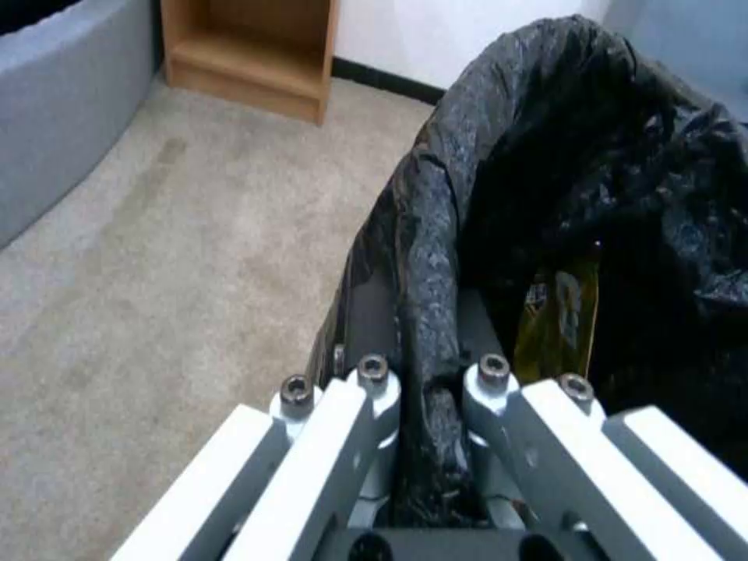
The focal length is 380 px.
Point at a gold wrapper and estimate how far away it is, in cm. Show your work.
Pixel: (558, 312)
Edges: (523, 307), (595, 317)
Span in pixels = sqrt((595 - 523)**2 + (317 - 307)**2) = 73 px
Real span ~ 3.9 cm
Depth = focal length * real span / span in pixels = 380 * 3.9 / 73 = 20.3 cm
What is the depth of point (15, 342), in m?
0.469
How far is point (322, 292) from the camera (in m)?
0.651
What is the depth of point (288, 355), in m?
0.556
